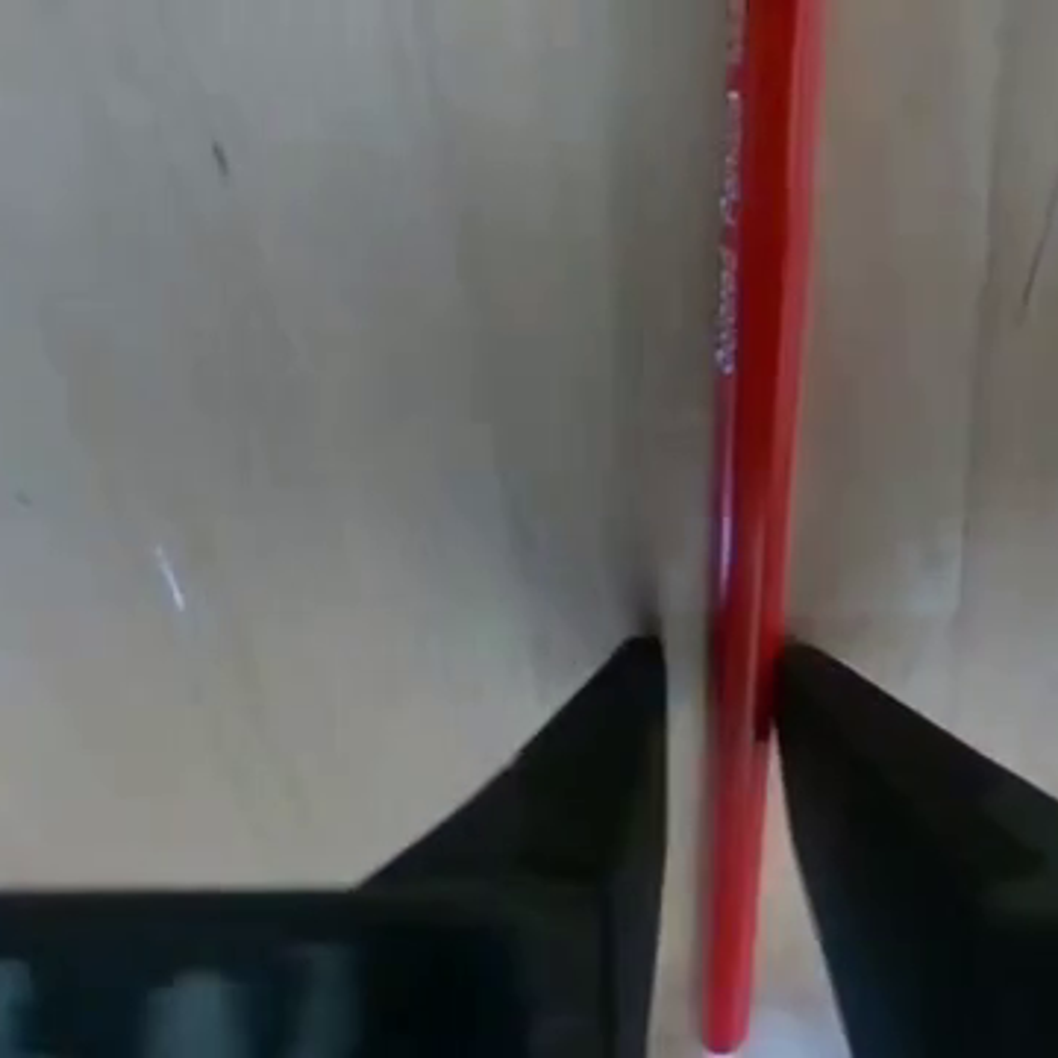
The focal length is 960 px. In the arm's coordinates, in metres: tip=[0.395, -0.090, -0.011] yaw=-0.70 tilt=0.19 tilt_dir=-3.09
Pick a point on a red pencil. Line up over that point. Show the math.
Red pencil: at (765, 324)
Going straight down, the gripper lands at: (733, 690)
Offset right in the picture ≈ 0.001 m
Offset up in the picture ≈ 0.045 m
Picture right, in the arm's axes = (cos(yaw), sin(yaw)) = (cos(-0.70), sin(-0.70)) = (0.765, -0.644)
Picture up, in the arm's axes = (-sin(yaw), cos(yaw)) = (0.644, 0.765)
Move = offset right * picture right + offset up * picture up = 0.001 * (0.765, -0.644) + 0.045 * (0.644, 0.765) = (0.030, 0.034) m
Goal = tip + move = (0.395, -0.090) + (0.030, 0.034) = (0.425, -0.056) m
Distance to move = sqrt(0.030^2 + 0.034^2) = 0.045 m
Lined up before moving (within 0.02 m)? 0.045 >= 0.02, so no
